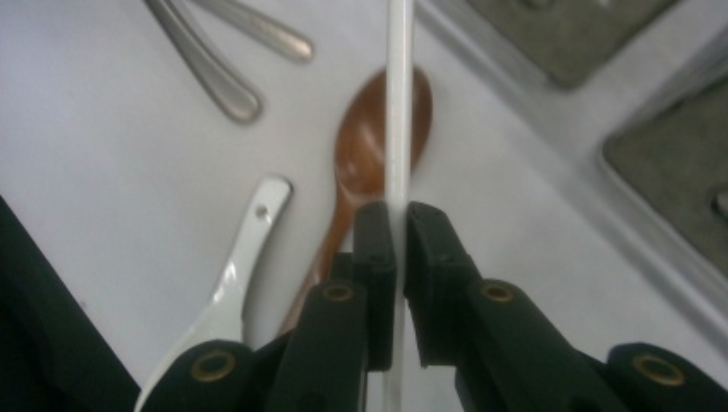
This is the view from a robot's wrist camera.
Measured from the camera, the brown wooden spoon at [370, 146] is 6.9 inches away.
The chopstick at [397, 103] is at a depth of 3.3 inches.
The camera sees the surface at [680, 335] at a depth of 6.6 inches.
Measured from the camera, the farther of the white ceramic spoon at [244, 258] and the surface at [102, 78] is the surface at [102, 78].
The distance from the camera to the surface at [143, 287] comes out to 7.5 inches.
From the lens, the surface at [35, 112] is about 8.1 inches away.
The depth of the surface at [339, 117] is 7.5 inches.
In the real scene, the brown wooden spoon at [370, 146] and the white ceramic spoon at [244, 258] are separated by 3.1 inches, point to point.
